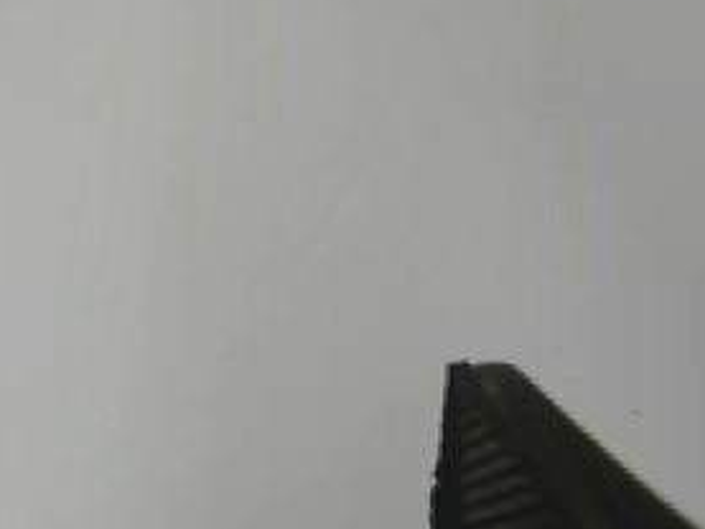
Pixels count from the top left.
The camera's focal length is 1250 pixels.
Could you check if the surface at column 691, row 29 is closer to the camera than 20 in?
Yes.
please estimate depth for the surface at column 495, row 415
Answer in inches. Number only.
4.2
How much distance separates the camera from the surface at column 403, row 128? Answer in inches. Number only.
15.1
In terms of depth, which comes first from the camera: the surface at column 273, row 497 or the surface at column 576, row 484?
surface at column 576, row 484
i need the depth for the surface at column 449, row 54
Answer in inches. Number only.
15.8
